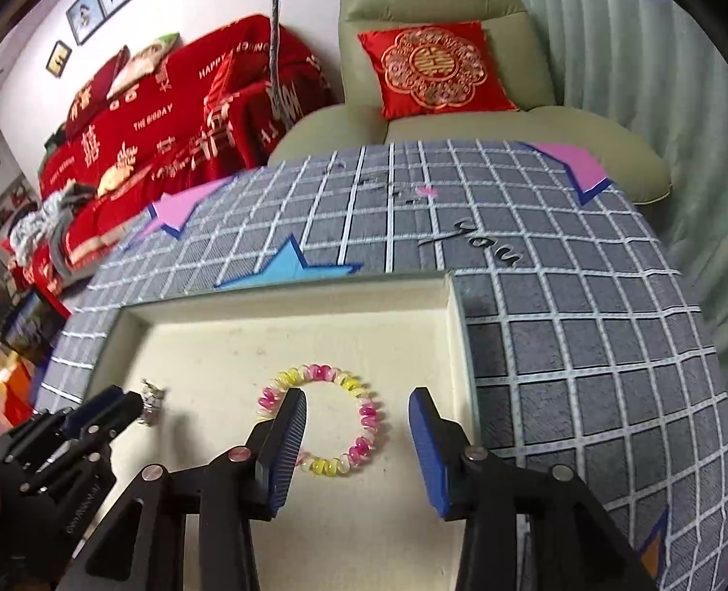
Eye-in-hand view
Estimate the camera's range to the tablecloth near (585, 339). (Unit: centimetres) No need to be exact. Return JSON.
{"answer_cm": 16}
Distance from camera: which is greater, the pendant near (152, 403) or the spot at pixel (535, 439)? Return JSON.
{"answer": "pendant near (152, 403)"}
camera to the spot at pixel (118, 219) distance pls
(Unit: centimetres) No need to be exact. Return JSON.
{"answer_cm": 93}
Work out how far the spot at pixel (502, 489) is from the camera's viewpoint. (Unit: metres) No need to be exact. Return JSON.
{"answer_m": 0.06}
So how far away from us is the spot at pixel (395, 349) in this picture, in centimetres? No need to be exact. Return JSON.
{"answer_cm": 18}
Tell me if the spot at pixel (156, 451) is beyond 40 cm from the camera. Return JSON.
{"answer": false}
